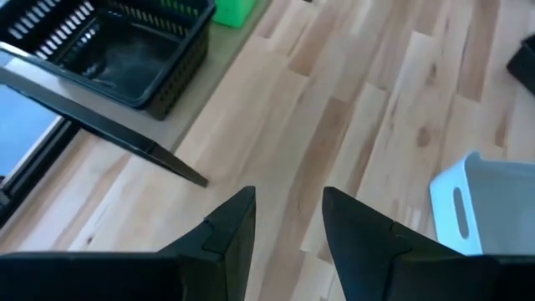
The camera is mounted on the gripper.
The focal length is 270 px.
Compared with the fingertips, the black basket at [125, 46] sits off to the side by 15.7cm to the left.
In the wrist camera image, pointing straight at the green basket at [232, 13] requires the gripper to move up.
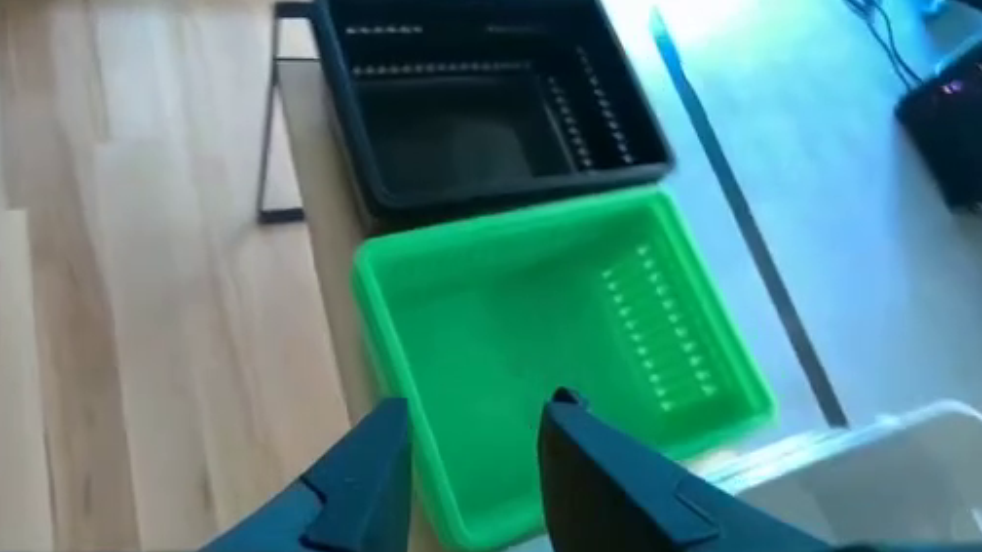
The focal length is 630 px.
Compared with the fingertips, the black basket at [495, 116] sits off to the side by 3.4cm to the right.
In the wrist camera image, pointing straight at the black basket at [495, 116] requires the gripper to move up.
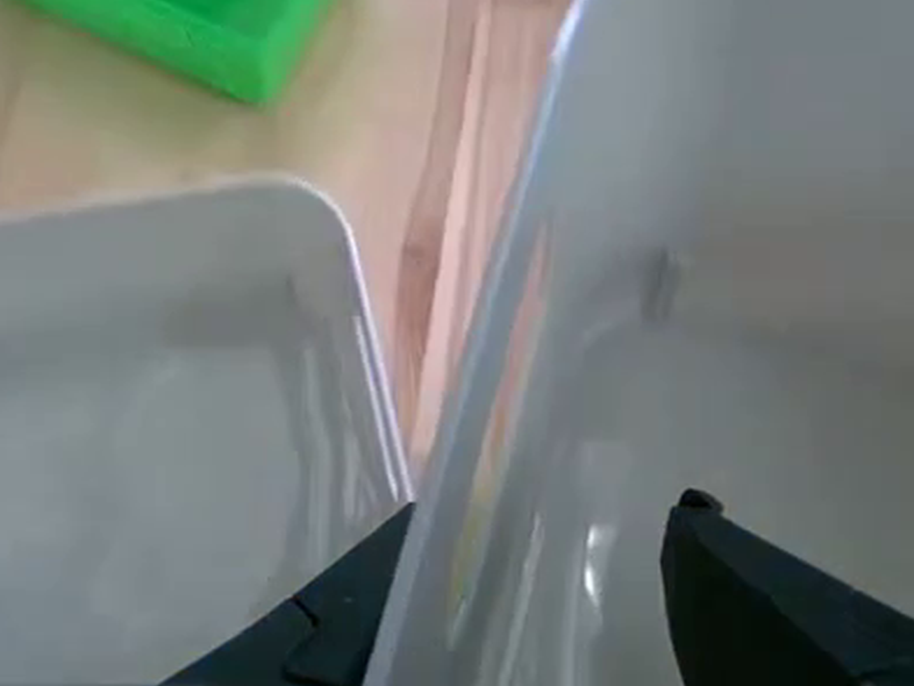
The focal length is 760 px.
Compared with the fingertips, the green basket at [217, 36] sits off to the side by 10.5cm to the left.
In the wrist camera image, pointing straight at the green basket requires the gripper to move up.
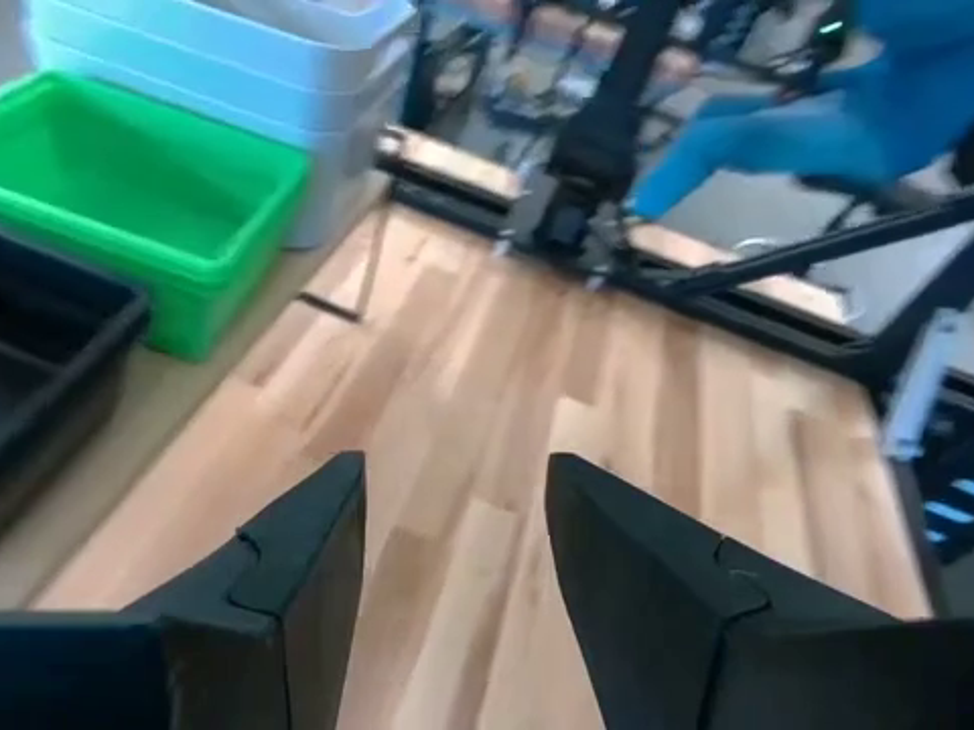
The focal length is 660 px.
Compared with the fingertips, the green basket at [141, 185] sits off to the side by 16.6cm to the left.
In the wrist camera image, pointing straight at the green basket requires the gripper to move up.
